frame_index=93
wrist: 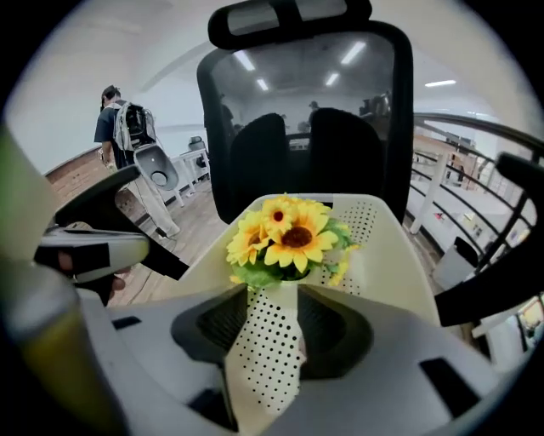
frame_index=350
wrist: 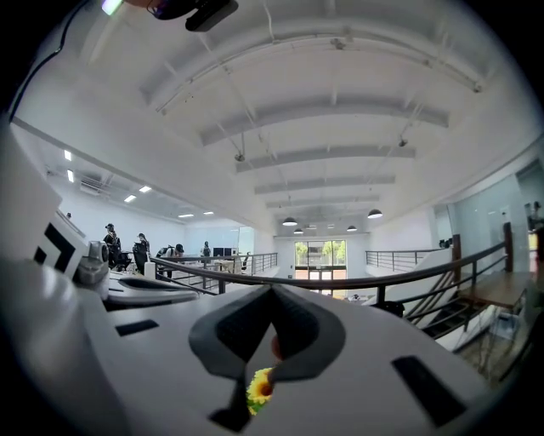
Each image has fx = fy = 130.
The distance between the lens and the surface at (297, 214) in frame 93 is 149 millimeters.
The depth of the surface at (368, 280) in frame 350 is 775 millimeters.
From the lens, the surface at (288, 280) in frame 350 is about 959 millimeters away.
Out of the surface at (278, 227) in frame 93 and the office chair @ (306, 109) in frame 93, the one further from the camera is the office chair @ (306, 109) in frame 93.
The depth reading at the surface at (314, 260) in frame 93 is 116 millimeters.
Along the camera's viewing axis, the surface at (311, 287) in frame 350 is 887 millimeters out.
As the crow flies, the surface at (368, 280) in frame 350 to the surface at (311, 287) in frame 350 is 440 millimeters.
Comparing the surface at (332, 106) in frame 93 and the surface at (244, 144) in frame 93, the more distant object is the surface at (244, 144) in frame 93.
